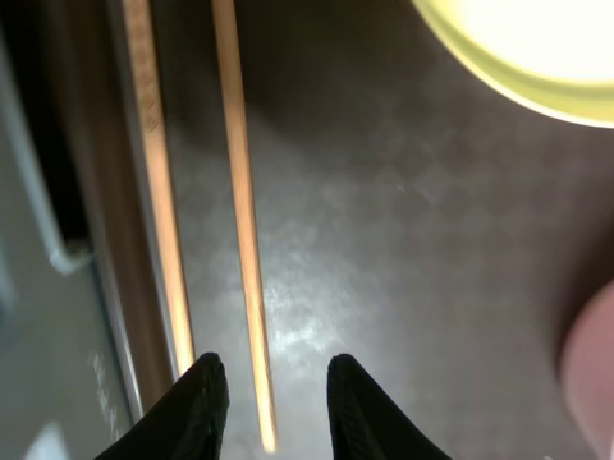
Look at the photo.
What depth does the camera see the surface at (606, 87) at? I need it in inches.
5.9 in
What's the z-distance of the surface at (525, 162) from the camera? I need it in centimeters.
16.4 cm
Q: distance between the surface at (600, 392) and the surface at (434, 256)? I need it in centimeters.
7.7 cm
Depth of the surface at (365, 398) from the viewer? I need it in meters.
0.073 m
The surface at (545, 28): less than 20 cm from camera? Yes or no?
Yes
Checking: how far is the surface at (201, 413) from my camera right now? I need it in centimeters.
7.3 cm
